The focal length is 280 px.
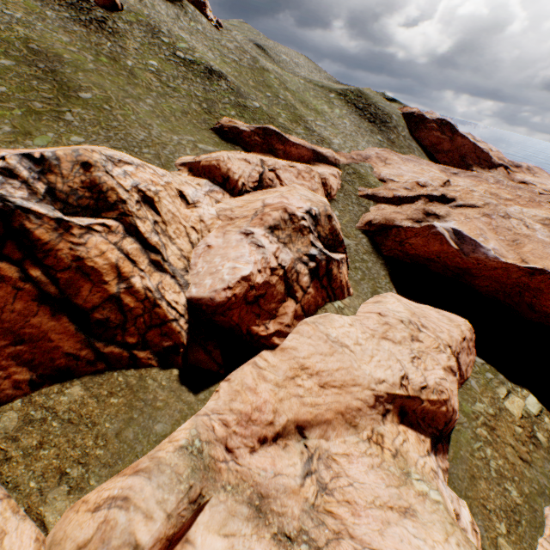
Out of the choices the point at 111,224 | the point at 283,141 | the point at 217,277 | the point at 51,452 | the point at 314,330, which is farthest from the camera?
the point at 283,141

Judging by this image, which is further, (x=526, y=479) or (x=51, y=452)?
(x=526, y=479)

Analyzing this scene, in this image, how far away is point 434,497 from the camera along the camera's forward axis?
1345cm

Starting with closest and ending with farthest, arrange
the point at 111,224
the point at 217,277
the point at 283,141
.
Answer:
1. the point at 111,224
2. the point at 217,277
3. the point at 283,141

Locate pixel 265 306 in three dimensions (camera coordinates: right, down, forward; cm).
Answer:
(-65, 206, 1806)

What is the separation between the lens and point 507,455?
67.3 ft

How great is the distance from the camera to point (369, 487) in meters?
13.3

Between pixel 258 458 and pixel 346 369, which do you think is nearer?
pixel 258 458

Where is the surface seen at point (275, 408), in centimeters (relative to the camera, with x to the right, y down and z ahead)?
(2, 745, 1533)

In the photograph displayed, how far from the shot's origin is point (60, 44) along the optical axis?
30.9 meters

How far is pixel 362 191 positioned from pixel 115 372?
116ft

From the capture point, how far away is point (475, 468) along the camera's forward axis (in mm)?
18719

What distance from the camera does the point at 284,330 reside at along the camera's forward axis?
1838cm

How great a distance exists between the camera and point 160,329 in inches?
610

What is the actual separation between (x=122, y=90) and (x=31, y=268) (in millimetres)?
27526

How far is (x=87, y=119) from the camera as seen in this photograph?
25.4 meters

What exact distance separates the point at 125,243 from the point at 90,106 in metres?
20.9

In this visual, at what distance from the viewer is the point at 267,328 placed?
17938 millimetres

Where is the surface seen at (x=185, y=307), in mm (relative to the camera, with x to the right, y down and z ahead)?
(-5536, 1987, 16953)

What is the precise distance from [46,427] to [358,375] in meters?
16.4

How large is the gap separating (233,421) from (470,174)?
6029cm

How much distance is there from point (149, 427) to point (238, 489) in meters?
5.24

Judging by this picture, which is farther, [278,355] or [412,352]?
[412,352]
